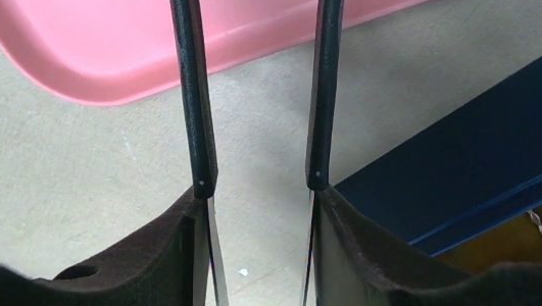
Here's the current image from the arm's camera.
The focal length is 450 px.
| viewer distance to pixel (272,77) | 18 centimetres |
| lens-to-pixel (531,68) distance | 17 centimetres |
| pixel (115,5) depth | 16 centimetres |
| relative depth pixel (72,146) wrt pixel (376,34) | 4 centimetres |
